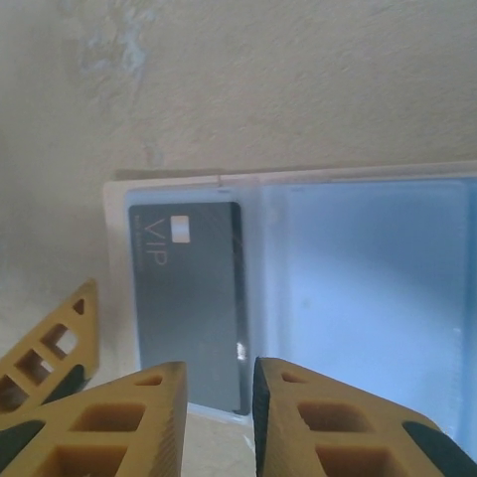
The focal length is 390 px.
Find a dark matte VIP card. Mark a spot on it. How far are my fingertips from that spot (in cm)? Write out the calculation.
Where the fingertips would meet: pixel (223, 377), depth ~ 9.4 cm
Dark matte VIP card: pixel (188, 309), depth ~ 16.8 cm
Ahead = object depth - fingertip depth = 16.8 - 9.4 = 7.4 cm
Right of the fingertips ~ -1.4 cm
Down from the fingertips ~ -0.2 cm
Distance = sqrt(ahead**2 + right**2 + down**2) = sqrt(7.4**2 + (-1.4)**2 + (-0.2)**2) = 7.5 cm
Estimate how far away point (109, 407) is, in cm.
7.2
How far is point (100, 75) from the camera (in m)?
0.18
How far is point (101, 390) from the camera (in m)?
0.07
